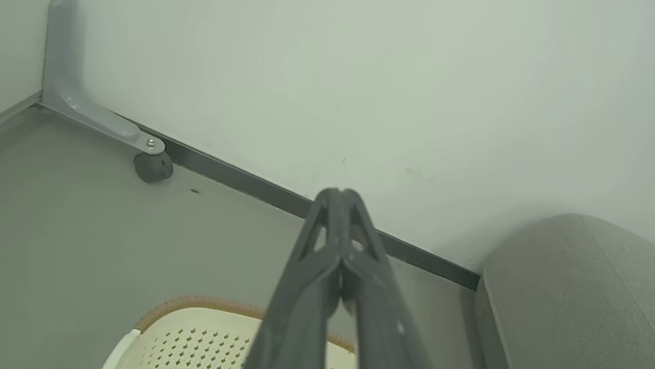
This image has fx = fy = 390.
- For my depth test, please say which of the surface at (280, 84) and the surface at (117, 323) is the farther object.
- the surface at (280, 84)
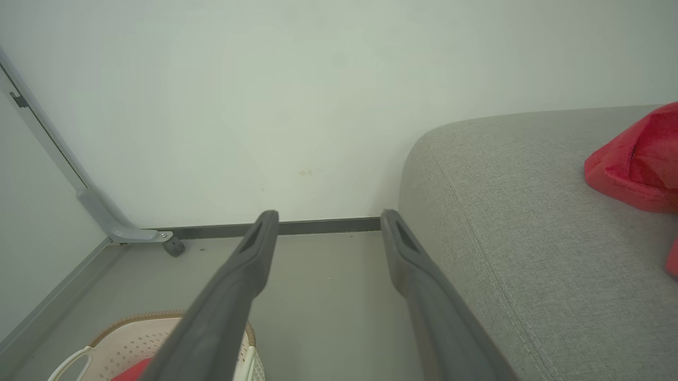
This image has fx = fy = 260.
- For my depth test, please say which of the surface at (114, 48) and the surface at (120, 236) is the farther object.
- the surface at (120, 236)
